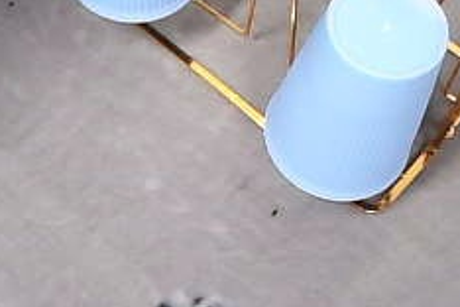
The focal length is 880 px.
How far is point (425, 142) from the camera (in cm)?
53.9
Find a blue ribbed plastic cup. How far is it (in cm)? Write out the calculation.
Pixel: (345, 111)
Edge pixels: (293, 64), (424, 111)
Size in pixels = sqrt((424 - 293)^2 + (111 - 64)^2) = 139 px
Real size ≈ 6.7 cm
Distance from the camera = focal length * real size / size in pixels = 880 * 6.7 / 139 = 42.4 cm
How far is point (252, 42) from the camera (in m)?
0.565
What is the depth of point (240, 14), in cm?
57.3
